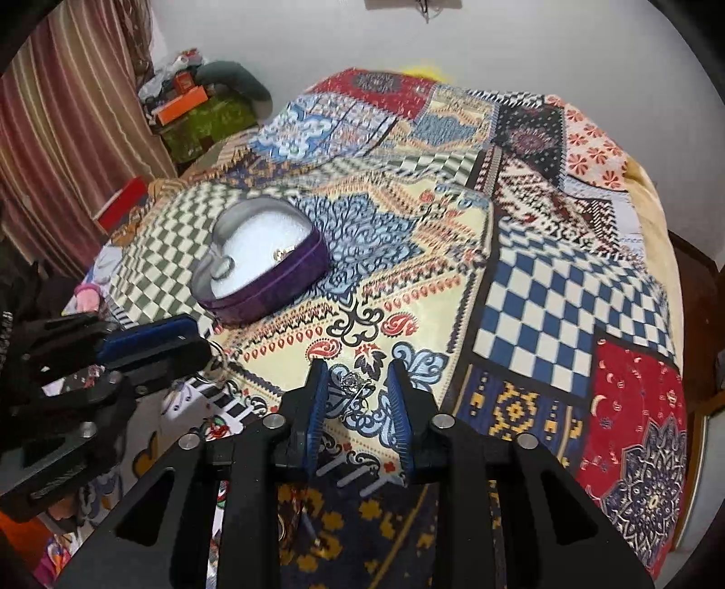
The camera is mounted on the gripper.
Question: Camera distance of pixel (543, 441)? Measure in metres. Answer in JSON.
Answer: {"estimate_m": 0.106}

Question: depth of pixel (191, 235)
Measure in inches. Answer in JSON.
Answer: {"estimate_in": 9.9}

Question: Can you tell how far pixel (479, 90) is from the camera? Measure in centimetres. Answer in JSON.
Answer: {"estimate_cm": 42.7}

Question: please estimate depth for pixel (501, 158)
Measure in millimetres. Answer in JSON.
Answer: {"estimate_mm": 277}

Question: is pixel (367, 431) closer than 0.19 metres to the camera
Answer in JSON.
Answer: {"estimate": true}

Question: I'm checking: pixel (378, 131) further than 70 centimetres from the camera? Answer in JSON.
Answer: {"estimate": false}

